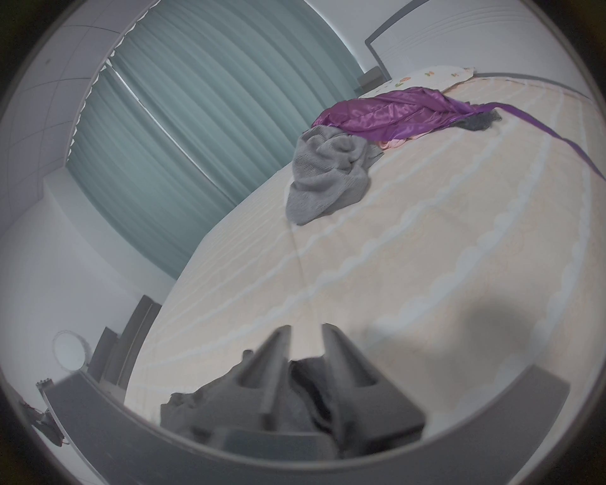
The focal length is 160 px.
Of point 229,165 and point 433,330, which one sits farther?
point 229,165

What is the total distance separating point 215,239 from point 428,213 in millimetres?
917

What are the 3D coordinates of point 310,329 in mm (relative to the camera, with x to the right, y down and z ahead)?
(8, 82, 144)

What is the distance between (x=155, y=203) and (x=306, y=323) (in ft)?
6.960

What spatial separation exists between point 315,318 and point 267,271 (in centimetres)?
13.5

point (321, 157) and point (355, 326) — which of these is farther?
point (321, 157)

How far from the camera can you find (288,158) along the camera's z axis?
4.444ft

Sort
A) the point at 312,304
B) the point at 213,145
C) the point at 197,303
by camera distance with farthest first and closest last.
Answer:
the point at 213,145, the point at 197,303, the point at 312,304

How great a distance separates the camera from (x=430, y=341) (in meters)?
0.079

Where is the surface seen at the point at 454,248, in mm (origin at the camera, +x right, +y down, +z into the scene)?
(125, 4, 105)

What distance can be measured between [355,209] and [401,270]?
0.401 ft

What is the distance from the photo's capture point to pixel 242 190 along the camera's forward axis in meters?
1.478

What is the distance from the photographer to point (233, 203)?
1.538 metres

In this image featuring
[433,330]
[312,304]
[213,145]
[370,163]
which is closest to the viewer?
[433,330]

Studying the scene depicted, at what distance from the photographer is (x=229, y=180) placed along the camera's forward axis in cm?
140.1

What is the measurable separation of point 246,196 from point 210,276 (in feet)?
4.051

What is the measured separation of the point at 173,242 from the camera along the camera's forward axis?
172.2 cm

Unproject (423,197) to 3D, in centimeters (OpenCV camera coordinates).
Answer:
(13.9, -5.3, 15.9)

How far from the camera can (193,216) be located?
156.5 cm

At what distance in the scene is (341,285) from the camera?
15.8cm

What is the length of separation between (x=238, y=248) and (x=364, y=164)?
14.95 inches

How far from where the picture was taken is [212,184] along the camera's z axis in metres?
1.402

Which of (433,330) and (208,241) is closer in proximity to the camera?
(433,330)
